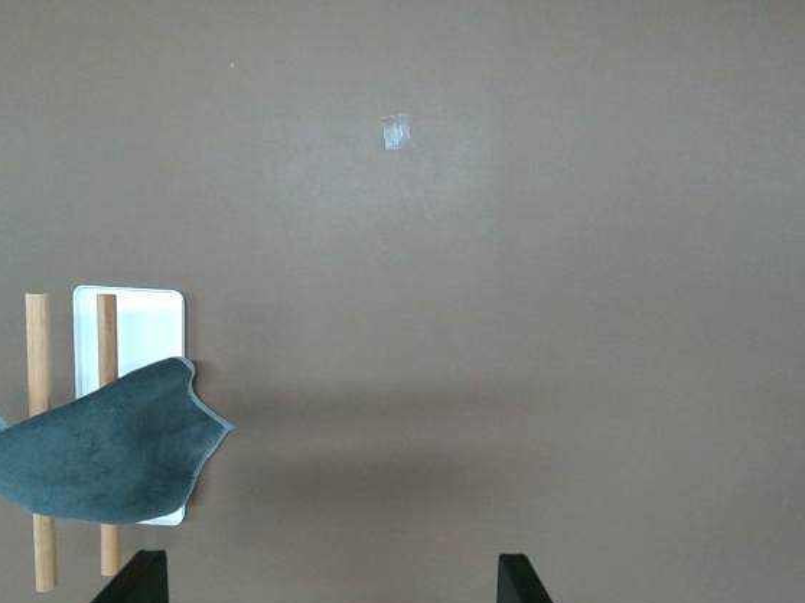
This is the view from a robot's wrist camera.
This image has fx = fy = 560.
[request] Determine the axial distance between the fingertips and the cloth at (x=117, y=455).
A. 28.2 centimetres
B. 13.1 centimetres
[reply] A
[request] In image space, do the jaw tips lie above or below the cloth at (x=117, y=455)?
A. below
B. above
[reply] A
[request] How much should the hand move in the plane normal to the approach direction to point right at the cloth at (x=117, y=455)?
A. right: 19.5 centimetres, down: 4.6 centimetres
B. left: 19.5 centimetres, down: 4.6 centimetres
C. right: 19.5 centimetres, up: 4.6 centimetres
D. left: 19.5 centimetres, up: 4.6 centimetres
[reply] B
